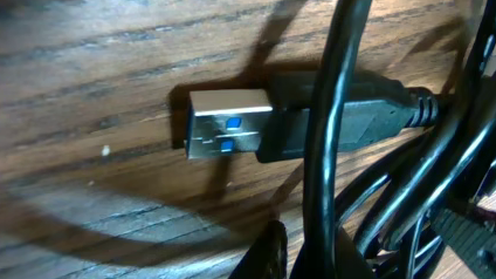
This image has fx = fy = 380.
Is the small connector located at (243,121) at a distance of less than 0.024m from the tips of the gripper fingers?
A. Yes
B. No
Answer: B
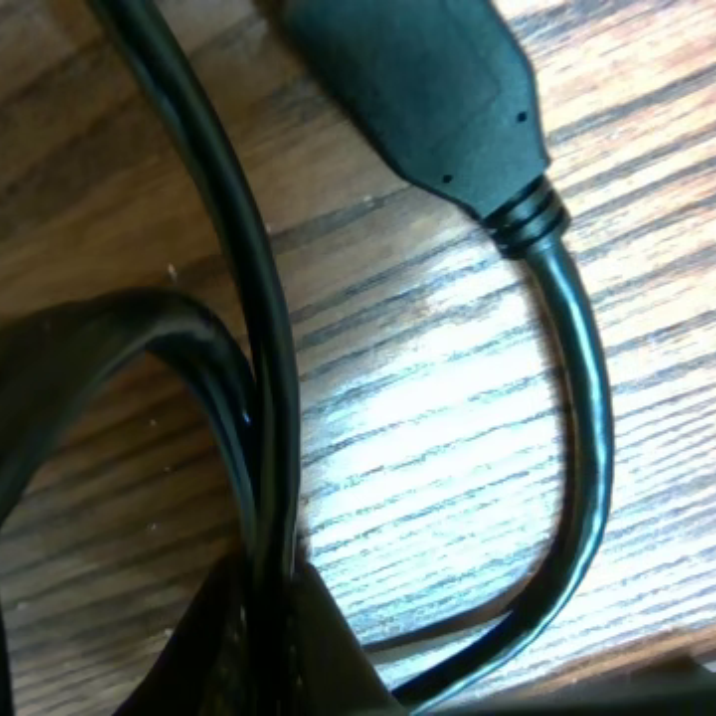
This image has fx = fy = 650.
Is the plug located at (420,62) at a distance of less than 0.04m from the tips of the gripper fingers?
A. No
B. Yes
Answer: A
